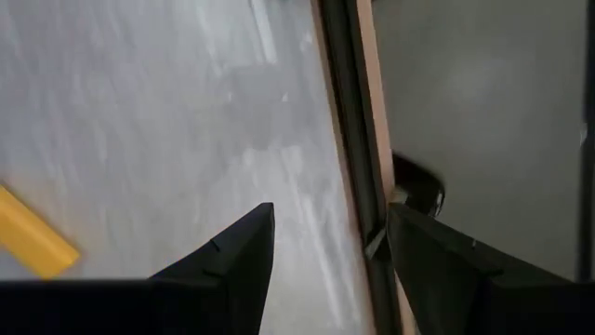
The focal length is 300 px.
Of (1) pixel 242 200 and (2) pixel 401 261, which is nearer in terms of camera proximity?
(2) pixel 401 261

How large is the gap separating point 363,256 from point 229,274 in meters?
0.231

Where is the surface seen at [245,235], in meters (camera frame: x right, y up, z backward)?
(-0.013, -0.017, -0.077)

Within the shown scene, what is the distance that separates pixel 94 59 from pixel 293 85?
0.445 feet

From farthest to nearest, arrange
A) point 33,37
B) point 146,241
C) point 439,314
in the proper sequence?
1. point 146,241
2. point 33,37
3. point 439,314

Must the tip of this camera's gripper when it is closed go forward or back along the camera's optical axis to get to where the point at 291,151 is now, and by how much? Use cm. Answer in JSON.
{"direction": "forward", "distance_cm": 12.9}

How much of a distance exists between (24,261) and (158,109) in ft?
0.460

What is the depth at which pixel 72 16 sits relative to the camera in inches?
7.54

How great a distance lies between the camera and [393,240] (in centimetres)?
9.8

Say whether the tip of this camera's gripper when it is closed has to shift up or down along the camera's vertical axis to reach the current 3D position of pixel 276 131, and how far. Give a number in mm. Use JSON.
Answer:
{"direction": "up", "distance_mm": 46}

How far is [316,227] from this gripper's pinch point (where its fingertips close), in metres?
0.152

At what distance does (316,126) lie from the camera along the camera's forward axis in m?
0.236

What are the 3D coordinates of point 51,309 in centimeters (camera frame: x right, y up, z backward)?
(-2.9, -1.7, -3.5)

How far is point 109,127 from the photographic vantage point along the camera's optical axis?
211 millimetres

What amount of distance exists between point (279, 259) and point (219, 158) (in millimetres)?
100

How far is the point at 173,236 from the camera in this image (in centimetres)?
23.8

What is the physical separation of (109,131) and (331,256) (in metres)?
0.201

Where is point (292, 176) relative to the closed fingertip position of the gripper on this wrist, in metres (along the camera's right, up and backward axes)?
(-0.015, 0.012, -0.134)

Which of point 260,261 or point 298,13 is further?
point 298,13

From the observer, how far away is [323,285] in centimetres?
27.2

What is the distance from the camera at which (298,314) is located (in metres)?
0.275

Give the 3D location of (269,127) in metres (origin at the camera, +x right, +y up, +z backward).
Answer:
(-0.022, 0.030, -0.230)

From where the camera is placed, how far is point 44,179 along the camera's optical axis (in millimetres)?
211

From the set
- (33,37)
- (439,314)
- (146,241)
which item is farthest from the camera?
(146,241)

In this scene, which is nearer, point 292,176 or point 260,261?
point 260,261

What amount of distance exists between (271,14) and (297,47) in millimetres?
29

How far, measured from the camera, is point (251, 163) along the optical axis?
0.235 meters
